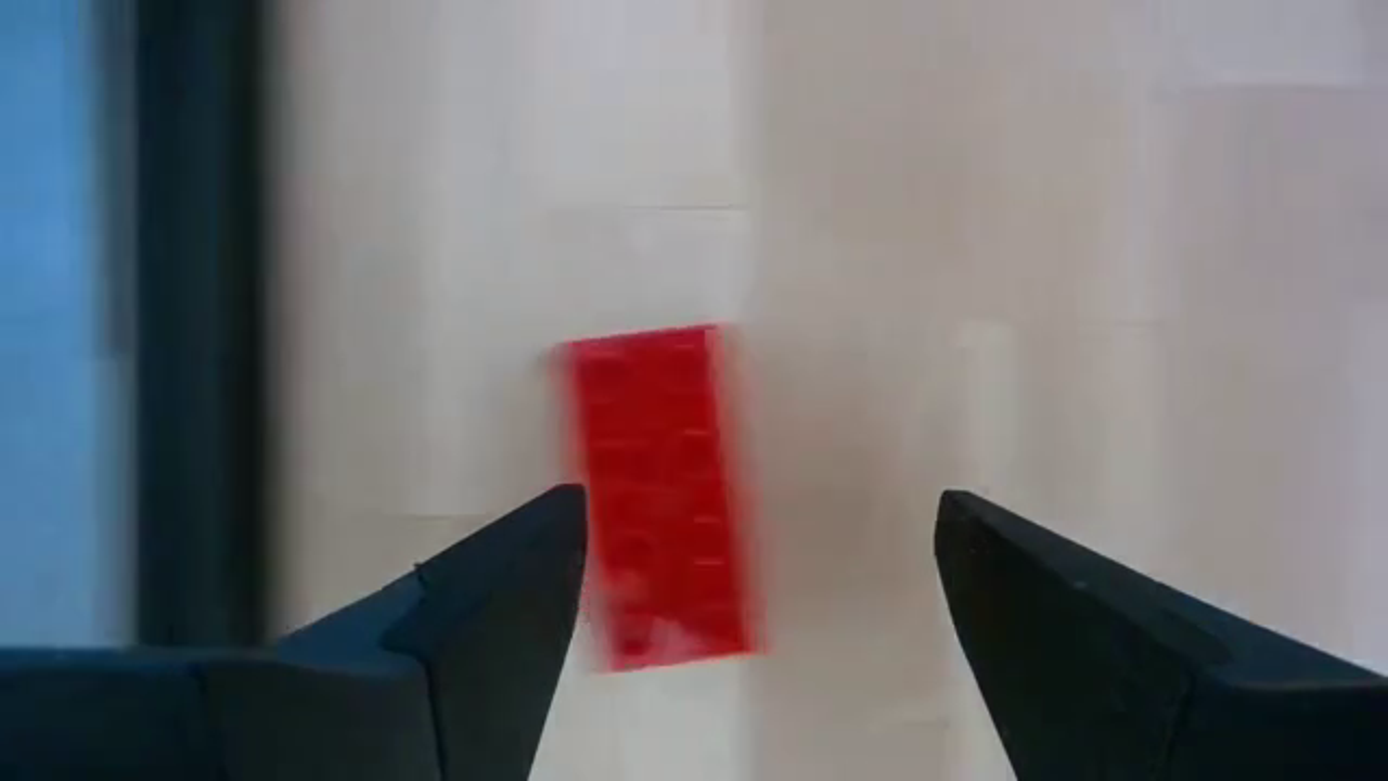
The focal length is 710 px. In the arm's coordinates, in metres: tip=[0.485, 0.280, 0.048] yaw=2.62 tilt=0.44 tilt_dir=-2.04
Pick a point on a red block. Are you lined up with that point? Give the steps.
Red block: pixel (660, 497)
Going straight down, the gripper lands at: (753, 505)
Gap right in the picture ≈ -0.018 m
Gap up in the picture ≈ 0.003 m
Picture right, in the arm's axes = (cos(yaw), sin(yaw)) = (cos(2.62), sin(2.62)) = (-0.867, 0.498)
Picture up, in the arm's axes = (-sin(yaw), cos(yaw)) = (-0.498, -0.867)
Move = gap right × picture right + gap up × picture up = -0.018 × (-0.867, 0.498) + 0.003 × (-0.498, -0.867) = (0.014, -0.012) m
Target = tip + move = (0.485, 0.280) + (0.014, -0.012) = (0.499, 0.268) m
Length of the move = √(0.014² + (-0.012)²) = 0.018 m
Lined up (within 0.02 m)? 0.018 < 0.02, so yes
